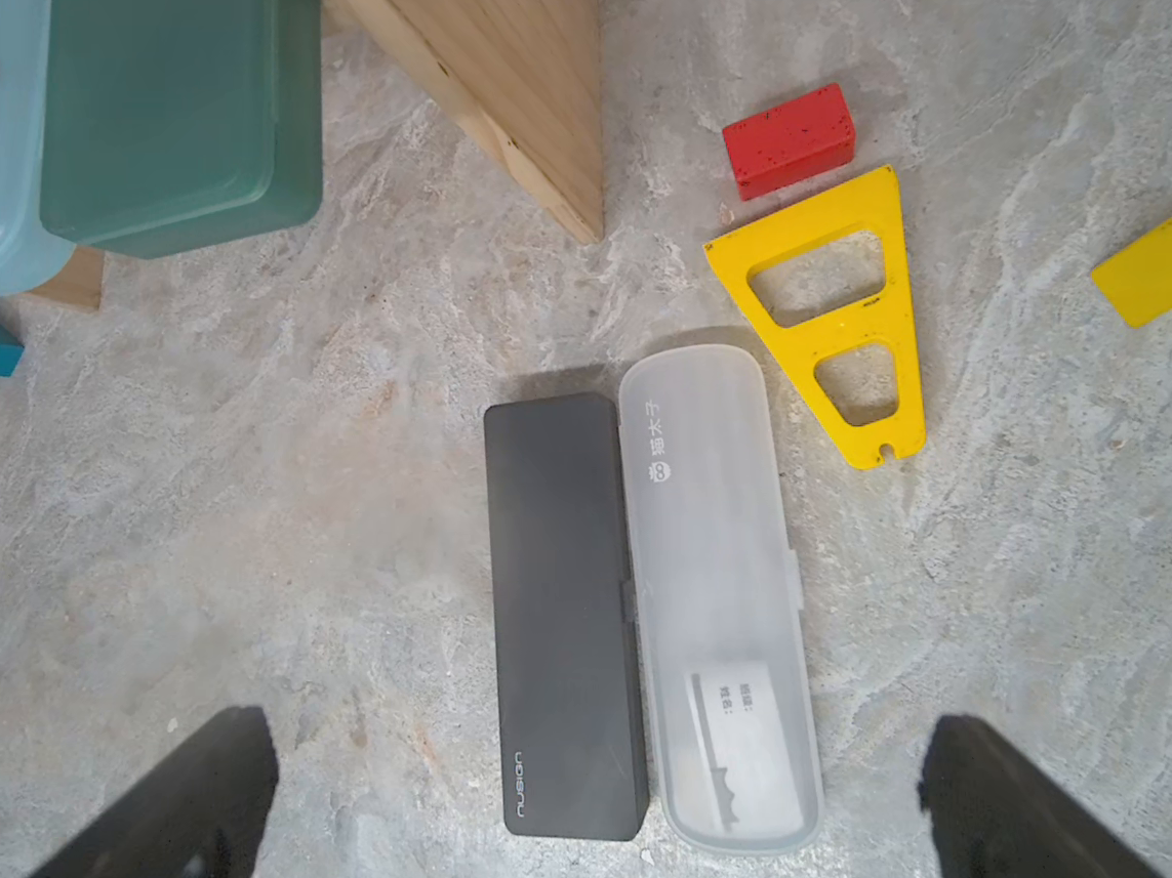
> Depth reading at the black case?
34.3 cm.
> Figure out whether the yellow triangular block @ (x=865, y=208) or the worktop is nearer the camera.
The yellow triangular block.
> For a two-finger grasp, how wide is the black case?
7.2 cm.
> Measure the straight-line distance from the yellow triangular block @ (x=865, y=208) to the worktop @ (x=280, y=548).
38.5 cm.
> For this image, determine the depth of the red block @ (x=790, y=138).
33.9 cm.
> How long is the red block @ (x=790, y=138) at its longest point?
6.0 cm.
